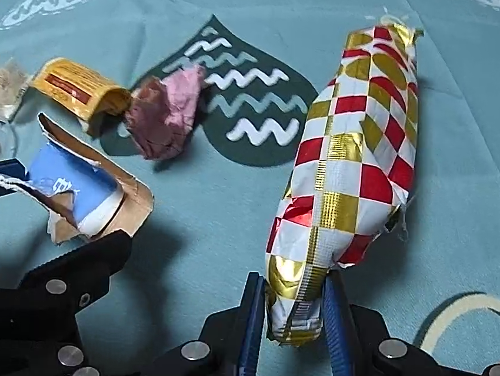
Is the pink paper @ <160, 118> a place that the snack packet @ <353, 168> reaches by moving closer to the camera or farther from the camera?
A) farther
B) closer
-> A
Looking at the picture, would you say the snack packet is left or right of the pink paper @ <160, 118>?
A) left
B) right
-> B
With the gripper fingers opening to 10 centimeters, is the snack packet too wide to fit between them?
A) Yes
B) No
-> B
